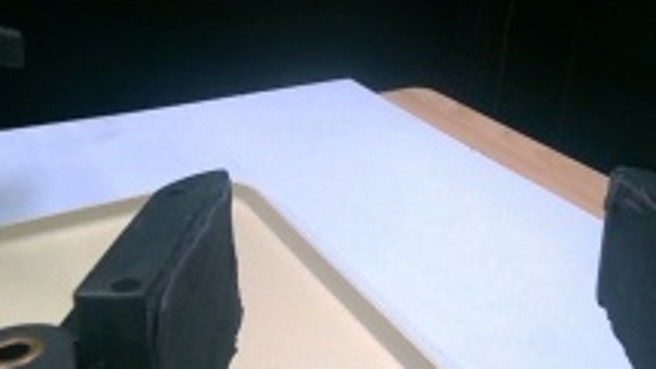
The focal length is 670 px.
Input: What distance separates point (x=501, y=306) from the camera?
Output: Approx. 37.3 cm
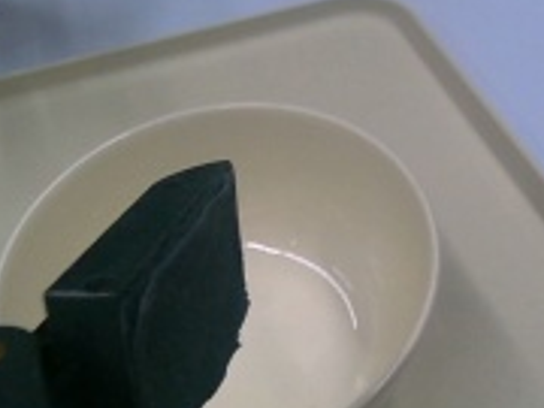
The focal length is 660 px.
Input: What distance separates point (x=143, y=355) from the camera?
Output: Approx. 6.9 cm
